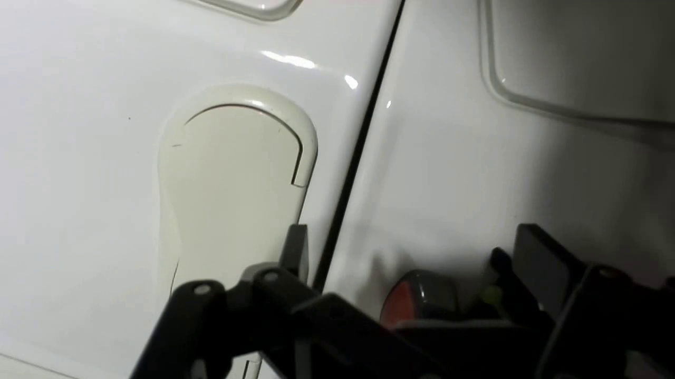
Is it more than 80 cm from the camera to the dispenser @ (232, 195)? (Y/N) N
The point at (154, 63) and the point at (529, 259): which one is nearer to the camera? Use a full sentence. In the comparison between the point at (154, 63) and the point at (529, 259), the closer to the camera is the point at (529, 259).
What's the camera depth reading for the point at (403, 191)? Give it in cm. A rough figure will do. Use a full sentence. Looking through the camera, the point at (403, 191) is about 34 cm away.
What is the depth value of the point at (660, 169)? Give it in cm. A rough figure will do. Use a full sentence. Seen from the camera, the point at (660, 169) lies at a depth of 32 cm.
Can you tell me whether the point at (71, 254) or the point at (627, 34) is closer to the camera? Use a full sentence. In the comparison between the point at (71, 254) and the point at (627, 34), the closer to the camera is the point at (627, 34).
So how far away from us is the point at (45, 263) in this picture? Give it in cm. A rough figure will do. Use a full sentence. The distance between the lens and the point at (45, 263) is 42 cm.
